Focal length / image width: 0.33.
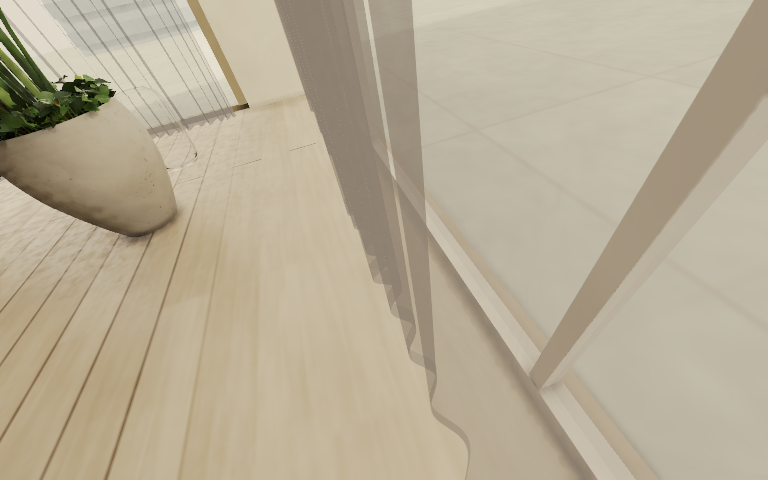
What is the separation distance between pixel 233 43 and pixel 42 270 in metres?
1.984

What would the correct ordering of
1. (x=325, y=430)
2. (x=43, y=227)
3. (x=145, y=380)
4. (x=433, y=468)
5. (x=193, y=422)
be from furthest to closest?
(x=43, y=227)
(x=145, y=380)
(x=193, y=422)
(x=325, y=430)
(x=433, y=468)

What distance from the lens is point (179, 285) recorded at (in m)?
1.079

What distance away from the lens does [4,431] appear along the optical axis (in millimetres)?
781

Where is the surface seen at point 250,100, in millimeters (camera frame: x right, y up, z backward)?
(-1206, 1260, -2495)

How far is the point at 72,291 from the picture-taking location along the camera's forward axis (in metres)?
1.154

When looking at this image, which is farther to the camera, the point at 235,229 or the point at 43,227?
the point at 43,227

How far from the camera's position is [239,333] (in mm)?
884

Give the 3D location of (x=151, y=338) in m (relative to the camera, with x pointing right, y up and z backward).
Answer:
(-0.778, -0.330, -0.925)

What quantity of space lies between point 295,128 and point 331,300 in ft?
5.189

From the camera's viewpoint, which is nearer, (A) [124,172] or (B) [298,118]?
(A) [124,172]

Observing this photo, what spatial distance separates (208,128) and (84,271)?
5.097 feet

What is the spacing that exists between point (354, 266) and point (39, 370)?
1080 millimetres

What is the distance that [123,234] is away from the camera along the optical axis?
1.328 m

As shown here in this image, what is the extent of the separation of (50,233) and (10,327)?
711 millimetres

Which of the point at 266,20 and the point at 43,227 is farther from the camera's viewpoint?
the point at 266,20

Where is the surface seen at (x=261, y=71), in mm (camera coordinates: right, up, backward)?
(-1056, 1453, -2382)

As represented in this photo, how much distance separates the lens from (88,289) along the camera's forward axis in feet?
3.764

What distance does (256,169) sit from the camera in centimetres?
166.7

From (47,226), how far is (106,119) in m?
1.082

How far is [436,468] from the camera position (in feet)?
1.899

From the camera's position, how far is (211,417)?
720 millimetres

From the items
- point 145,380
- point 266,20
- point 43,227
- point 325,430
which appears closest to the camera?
point 325,430
